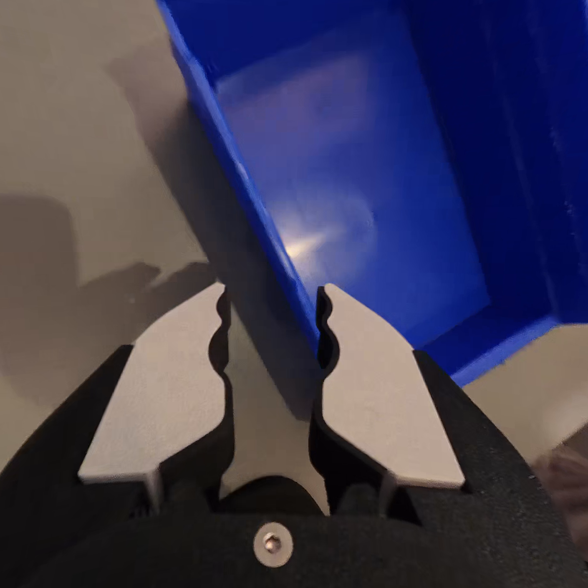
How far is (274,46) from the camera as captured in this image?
233 mm

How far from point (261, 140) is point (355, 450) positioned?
0.775 feet

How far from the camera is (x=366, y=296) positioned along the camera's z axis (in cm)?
29.5

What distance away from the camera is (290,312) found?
27.5cm

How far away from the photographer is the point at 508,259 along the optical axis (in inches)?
11.89

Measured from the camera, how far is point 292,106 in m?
0.254

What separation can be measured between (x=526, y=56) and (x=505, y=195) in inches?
3.59

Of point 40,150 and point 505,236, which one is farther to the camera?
point 505,236

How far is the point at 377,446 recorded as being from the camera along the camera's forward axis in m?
0.068

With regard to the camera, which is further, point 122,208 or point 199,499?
point 122,208

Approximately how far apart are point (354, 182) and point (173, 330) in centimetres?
22.3

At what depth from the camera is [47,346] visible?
22.3 centimetres

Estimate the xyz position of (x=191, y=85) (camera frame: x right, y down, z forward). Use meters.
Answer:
(-0.052, -0.104, 0.170)

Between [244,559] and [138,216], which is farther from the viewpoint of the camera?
[138,216]

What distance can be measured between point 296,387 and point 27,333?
0.202m

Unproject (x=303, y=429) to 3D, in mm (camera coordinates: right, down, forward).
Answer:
(7, 121, 293)

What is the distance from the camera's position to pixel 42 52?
0.203 meters

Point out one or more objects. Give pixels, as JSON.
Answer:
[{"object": "blue bin wall", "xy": [266, 211]}]
